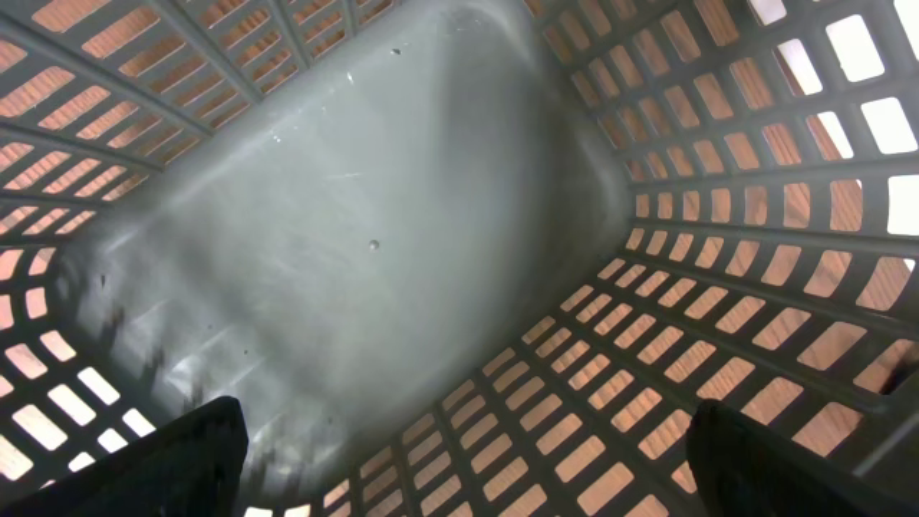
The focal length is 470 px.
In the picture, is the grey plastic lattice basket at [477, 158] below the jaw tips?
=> no
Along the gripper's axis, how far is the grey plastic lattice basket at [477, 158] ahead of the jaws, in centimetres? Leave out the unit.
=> 26.1
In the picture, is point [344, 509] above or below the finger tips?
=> below
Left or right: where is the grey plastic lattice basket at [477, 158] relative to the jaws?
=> right
